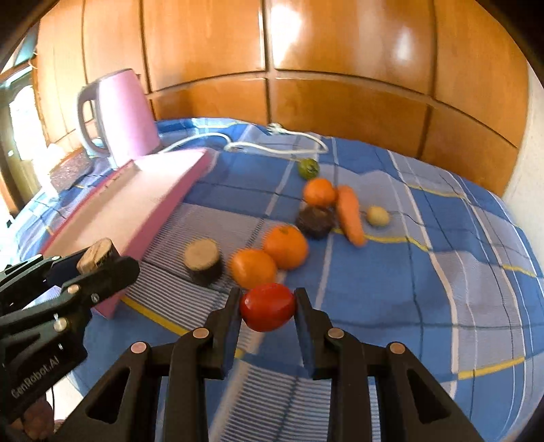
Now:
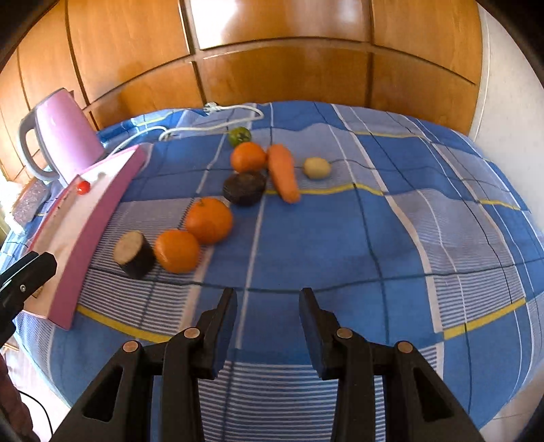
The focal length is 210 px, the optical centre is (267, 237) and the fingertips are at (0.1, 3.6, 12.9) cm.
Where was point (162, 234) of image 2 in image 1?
[243, 251]
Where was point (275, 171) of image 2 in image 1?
[344, 212]
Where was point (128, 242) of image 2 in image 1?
[202, 250]
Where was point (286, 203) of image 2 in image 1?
[352, 245]
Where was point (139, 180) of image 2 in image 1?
[202, 184]
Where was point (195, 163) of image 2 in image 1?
[262, 183]
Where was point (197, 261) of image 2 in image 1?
[271, 282]
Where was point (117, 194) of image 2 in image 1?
[181, 193]
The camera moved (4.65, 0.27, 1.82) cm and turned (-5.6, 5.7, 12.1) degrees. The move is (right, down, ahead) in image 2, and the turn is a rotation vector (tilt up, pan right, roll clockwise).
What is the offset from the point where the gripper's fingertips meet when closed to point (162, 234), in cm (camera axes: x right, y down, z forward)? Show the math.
Match in image 1: (243, 251)
Lens distortion: too large to triangulate
Depth ≈ 14.5 cm
Right of the camera ≈ -7.9 cm
Down from the camera ≈ -0.2 cm
Offset = (right, down, depth) - fingertips = (-7.9, -0.2, 14.5) - (0.1, 3.6, 12.9) = (-8.0, -3.8, 1.6) cm
Between the fingers? no
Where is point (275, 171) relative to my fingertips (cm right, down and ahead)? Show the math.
Match in image 1: (344, 212)
Lens distortion: too large to triangulate
Depth ≈ 20.4 cm
Right of the camera ≈ 0.9 cm
Down from the camera ≈ -6.7 cm
Offset = (right, down, depth) - fingertips = (0.9, -6.7, 20.4) - (0.1, 3.6, 12.9) = (0.8, -10.3, 7.5) cm
Between the fingers? no
